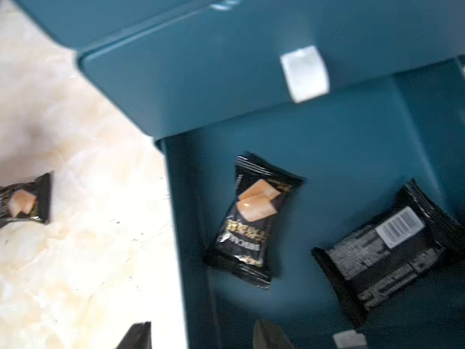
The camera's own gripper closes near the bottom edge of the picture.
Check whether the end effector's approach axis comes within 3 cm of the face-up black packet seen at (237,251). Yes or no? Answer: No
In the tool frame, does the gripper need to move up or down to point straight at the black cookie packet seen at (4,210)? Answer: It's down.
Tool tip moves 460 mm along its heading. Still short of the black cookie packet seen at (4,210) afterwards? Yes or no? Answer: No
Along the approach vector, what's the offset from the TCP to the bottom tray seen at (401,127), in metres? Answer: Roughly 0.139 m.
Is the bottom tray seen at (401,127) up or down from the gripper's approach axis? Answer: Shift up.
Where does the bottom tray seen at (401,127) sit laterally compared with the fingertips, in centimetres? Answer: 15.3 cm right or so.
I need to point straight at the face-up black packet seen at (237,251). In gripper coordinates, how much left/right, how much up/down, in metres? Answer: Shift 0.028 m right and 0.038 m down.
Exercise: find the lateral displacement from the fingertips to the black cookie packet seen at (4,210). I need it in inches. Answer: Should be 8.4 in left.
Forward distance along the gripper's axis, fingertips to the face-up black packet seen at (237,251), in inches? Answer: About 3.9 in along the axis.
